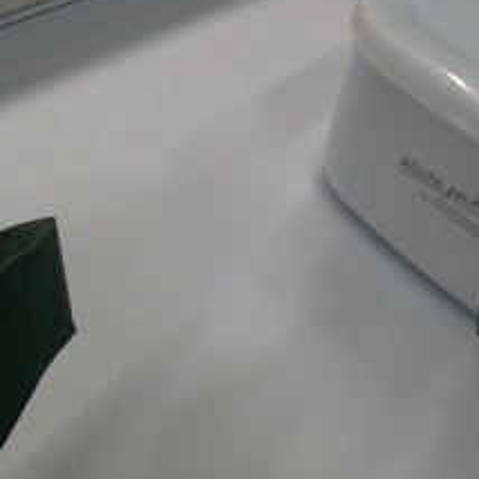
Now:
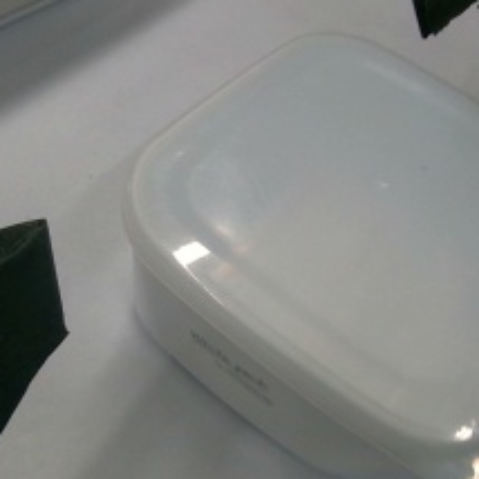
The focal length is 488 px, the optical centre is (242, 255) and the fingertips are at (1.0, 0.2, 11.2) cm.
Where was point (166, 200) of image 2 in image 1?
[401, 13]
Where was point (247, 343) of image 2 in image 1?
out of view
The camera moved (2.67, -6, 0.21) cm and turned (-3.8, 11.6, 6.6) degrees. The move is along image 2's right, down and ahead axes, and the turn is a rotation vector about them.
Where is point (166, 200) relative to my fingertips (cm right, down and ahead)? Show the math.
Same point in image 1: (401, 13)
Lens distortion: small
With the camera's turn undone = (401, 13) rotated by (3.8, -11.6, -6.6) degrees = (271, -30)
Disparity in y = -30 − 200 = -230 px
Pixels from centre = -30 − 255 = -285 px
Depth = (focal length × move down − pixels from centre × move ahead) / disparity = (488 × (-6) − (-285) × 0.21) / (-230) = (-2928 − (-59.85)) / (-230) = -2868.15 / (-230) = 12.5 cm
Right of the camera = (x − centre x) × depth / focal length = (166 − 242) × 12.5 / 488 = -1.9 cm
Down from the camera = (y − centre y) × depth / focal length = (200 − 255) × 12.5 / 488 = -1.4 cm
From the fingertips = (right, down, depth) − fingertips = (-1.9, -1.4, 12.5) − (1.0, 0.2, 11.2) = (-2.9, -1.6, 1.3) cm
Between the fingers? no
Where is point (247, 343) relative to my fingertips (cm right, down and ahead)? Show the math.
Same point in image 1: out of view, so can't triangulate
Estimated depth ≈ 11.2 cm
Right of the camera = (x − centre x) × depth / focal length = (247 − 242) × 11.2 / 488 = 0.1 cm
Down from the camera = (y − centre y) × depth / focal length = (343 − 255) × 11.2 / 488 = 2.0 cm
From the fingertips = (right, down, depth) − fingertips = (0.1, 2.0, 11.2) − (1.0, 0.2, 11.2) = (-0.9, 1.8, 0.0) cm
Between the fingers? maybe
